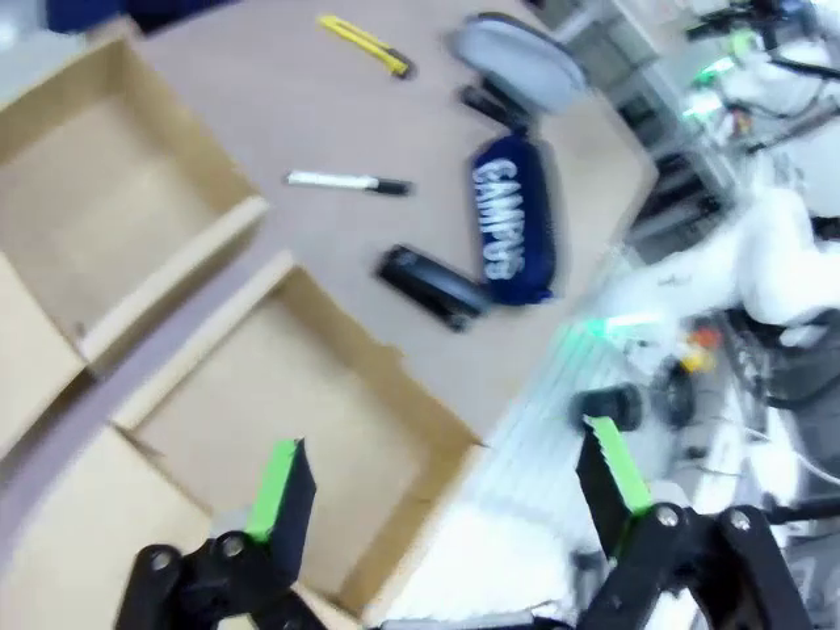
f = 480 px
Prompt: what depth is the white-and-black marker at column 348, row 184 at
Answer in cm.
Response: About 49.7 cm.

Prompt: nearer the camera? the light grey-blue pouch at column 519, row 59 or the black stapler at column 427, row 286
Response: The black stapler.

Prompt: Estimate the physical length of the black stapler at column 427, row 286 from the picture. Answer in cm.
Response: About 11.3 cm.

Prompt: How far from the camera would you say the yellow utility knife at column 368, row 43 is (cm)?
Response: About 56.4 cm.

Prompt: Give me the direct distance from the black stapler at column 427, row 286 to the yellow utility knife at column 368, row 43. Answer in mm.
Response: About 359 mm.

